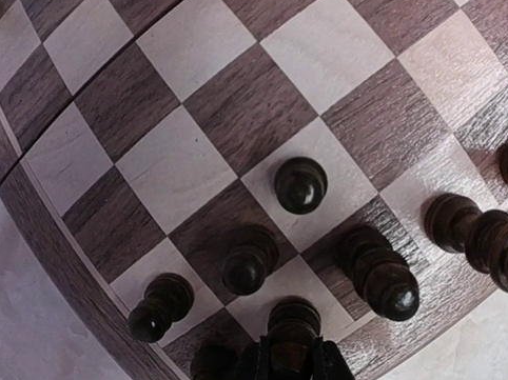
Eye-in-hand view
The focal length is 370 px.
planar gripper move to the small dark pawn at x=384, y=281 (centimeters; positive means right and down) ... (1.9, -3.3)
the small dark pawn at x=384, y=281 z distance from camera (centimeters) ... 7.5
